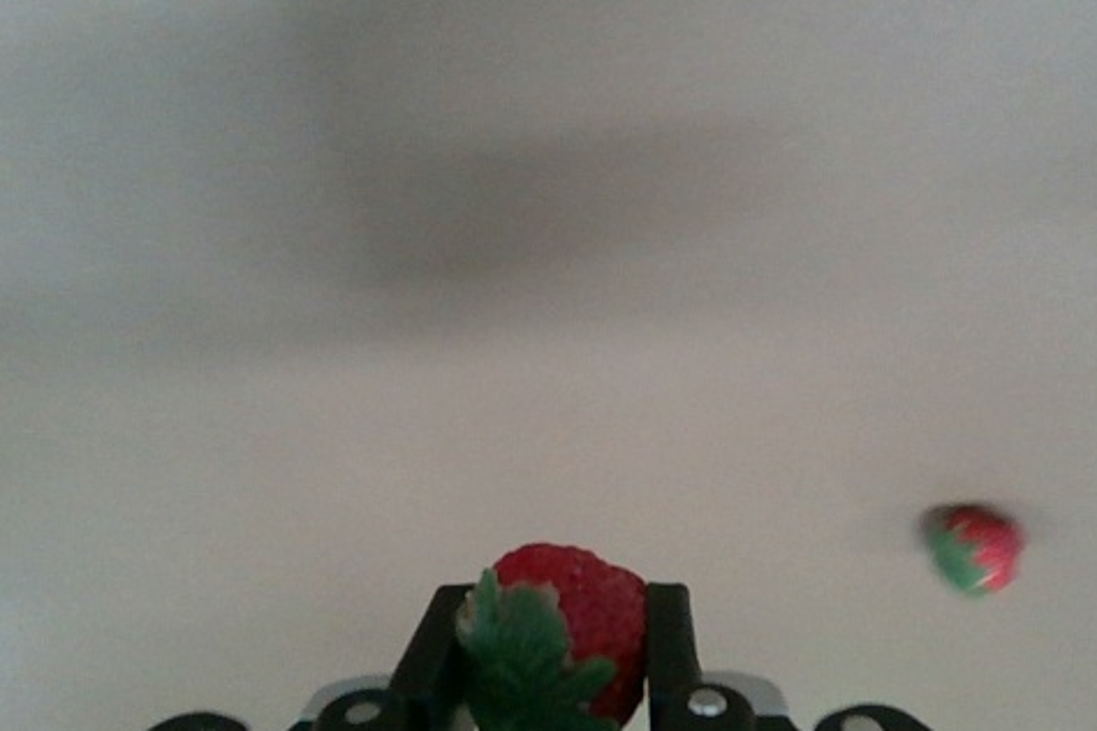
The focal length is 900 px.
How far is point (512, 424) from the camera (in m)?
0.352
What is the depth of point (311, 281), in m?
0.319
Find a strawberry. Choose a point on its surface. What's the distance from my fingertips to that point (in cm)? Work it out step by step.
Where the fingertips would meet: pixel (560, 627), depth ≈ 16.4 cm
Strawberry: pixel (554, 616), depth ≈ 13.0 cm
Forward = object depth − fingertip depth = 13.0 − 16.4 = -3.4 cm
Right of the fingertips ≈ 0.1 cm
Down from the fingertips ≈ -1.4 cm
Distance = √(forward² + right² + down²) = √((-3.4)² + 0.1² + (-1.4)²) = 3.7 cm
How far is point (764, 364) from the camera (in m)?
0.320
